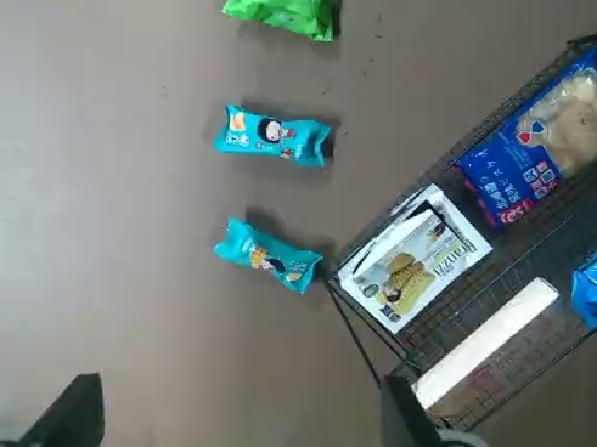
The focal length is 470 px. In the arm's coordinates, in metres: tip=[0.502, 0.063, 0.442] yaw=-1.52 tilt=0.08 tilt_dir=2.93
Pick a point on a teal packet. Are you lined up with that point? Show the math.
Teal packet: pixel (249, 248)
Spot straight below the gripper: (272, 191)
Gap right in the picture ~ -0.027 m
Gap up in the picture ~ -0.061 m
Picture right, in the arm's axes = (cos(yaw), sin(yaw)) = (cos(-1.52), sin(-1.52)) = (0.051, -0.999)
Picture up, in the arm's axes = (-sin(yaw), cos(yaw)) = (0.999, 0.051)
Move = gap right * picture right + gap up * picture up = -0.027 * (0.051, -0.999) + (-0.061) * (0.999, 0.051) = (-0.062, 0.024) m
Goal = tip + move = (0.502, 0.063) + (-0.062, 0.024) = (0.440, 0.087) m
Distance to move = sqrt((-0.062)**2 + 0.024**2) = 0.066 m
Lined up (within 0.02 m)? 0.066 >= 0.02, so no
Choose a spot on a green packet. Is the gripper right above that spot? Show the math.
Green packet: pixel (303, 12)
Spot straight below the gripper: (272, 191)
Gap right in the picture ~ 0.036 m
Gap up in the picture ~ 0.199 m
Picture right, in the arm's axes = (cos(yaw), sin(yaw)) = (cos(-1.52), sin(-1.52)) = (0.051, -0.999)
Picture up, in the arm's axes = (-sin(yaw), cos(yaw)) = (0.999, 0.051)
Move = gap right * picture right + gap up * picture up = 0.036 * (0.051, -0.999) + 0.199 * (0.999, 0.051) = (0.201, -0.026) m
Goal = tip + move = (0.502, 0.063) + (0.201, -0.026) = (0.703, 0.037) m
Distance to move = sqrt(0.201**2 + (-0.026)**2) = 0.203 m
Lined up (within 0.02 m)? 0.203 >= 0.02, so no
